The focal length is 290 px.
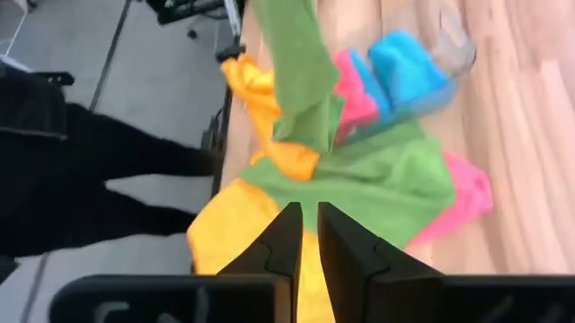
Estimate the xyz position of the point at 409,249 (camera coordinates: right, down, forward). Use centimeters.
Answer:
(18.8, 13.1, 43.8)

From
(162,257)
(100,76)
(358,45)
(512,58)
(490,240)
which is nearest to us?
(490,240)

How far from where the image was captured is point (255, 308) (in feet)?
0.117

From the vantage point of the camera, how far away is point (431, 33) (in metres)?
0.544

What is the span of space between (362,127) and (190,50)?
6.205ft

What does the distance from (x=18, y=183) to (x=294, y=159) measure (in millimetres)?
606

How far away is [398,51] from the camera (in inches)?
19.57

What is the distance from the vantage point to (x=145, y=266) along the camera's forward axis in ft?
5.312

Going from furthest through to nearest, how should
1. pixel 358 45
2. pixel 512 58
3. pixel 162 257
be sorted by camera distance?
pixel 162 257 > pixel 358 45 > pixel 512 58

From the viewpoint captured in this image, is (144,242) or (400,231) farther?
(144,242)

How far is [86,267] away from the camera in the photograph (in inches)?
69.36

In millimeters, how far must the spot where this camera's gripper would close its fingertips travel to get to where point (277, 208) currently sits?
415

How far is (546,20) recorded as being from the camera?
479mm

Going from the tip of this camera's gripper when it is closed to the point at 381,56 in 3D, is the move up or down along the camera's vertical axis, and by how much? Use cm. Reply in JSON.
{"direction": "up", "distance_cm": 20.6}

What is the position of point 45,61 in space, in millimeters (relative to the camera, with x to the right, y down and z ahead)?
(-2255, -962, 2708)

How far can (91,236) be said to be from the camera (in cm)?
86.2

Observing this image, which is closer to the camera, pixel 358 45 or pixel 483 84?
pixel 483 84

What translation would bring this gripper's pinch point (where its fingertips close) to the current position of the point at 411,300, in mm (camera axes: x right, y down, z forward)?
(9, 3, -64)

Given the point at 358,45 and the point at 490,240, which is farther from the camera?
the point at 358,45

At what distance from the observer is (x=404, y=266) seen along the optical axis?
61 mm

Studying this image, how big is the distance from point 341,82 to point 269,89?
159 mm

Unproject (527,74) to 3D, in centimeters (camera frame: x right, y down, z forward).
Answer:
(38.9, -14.2, 46.1)

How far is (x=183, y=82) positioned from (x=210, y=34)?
0.393 metres

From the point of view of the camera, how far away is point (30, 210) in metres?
0.663

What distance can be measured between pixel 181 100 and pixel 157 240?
890 mm

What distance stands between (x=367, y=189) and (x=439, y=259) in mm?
142

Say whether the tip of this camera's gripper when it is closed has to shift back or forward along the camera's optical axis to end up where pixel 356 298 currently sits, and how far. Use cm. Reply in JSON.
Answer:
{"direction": "back", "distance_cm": 4.1}
